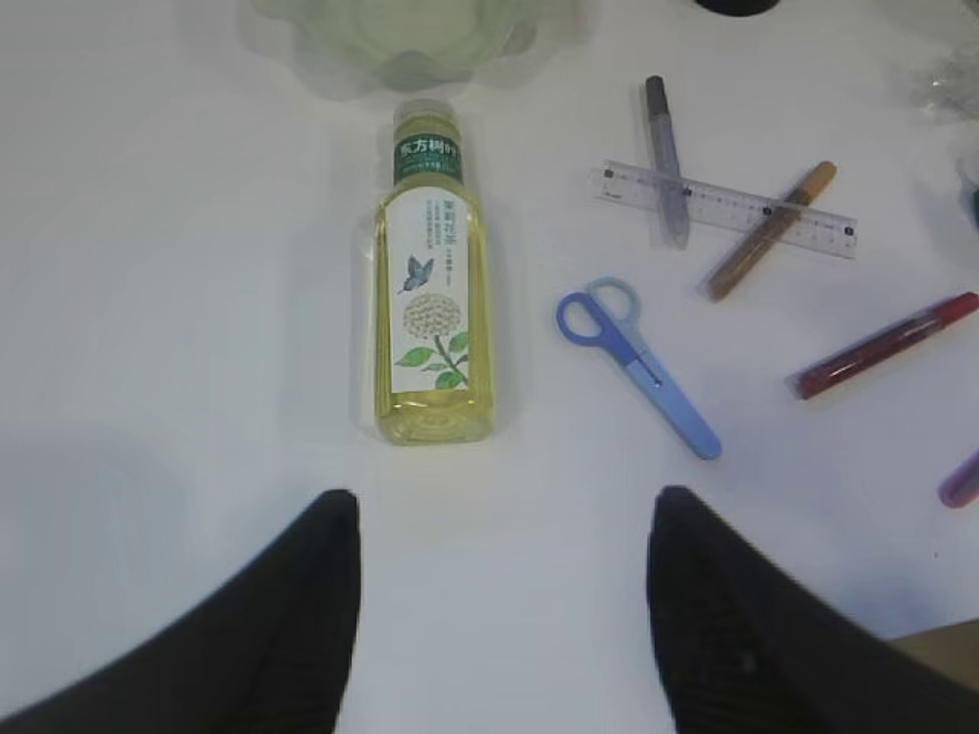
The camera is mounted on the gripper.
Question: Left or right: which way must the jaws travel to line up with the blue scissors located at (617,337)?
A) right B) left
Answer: A)

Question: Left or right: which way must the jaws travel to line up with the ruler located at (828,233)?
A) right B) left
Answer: A)

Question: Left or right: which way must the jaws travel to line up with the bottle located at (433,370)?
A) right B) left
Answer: B)

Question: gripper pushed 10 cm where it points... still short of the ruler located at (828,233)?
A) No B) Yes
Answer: B)

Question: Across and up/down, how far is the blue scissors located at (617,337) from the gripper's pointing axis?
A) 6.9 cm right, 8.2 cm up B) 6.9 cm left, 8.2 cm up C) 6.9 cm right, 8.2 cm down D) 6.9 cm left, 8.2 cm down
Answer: C)

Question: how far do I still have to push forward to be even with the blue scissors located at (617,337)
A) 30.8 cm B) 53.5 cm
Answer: A)

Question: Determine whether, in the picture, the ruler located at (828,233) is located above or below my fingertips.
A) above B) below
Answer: A)

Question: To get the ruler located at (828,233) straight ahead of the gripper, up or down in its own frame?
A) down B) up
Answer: A)

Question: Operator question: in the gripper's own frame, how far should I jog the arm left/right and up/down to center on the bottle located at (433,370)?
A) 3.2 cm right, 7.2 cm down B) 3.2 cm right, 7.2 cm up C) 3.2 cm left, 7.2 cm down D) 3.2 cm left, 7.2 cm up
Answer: C)

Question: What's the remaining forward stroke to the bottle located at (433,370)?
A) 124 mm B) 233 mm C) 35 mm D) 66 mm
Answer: B)

